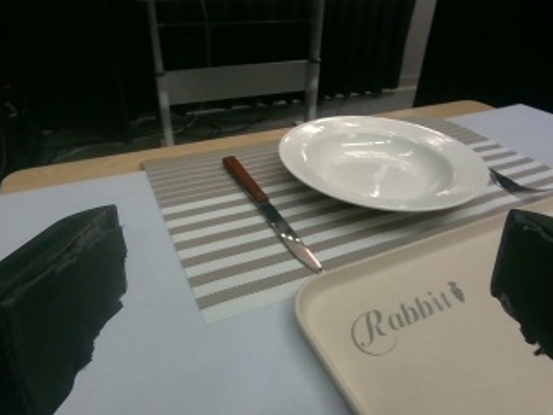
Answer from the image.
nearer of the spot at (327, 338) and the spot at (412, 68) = spot at (327, 338)
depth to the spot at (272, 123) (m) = 2.17
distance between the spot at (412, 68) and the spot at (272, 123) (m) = 1.28
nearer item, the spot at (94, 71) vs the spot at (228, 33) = spot at (94, 71)
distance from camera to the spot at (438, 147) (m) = 0.43
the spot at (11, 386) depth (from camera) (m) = 0.06
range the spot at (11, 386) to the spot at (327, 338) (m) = 0.21
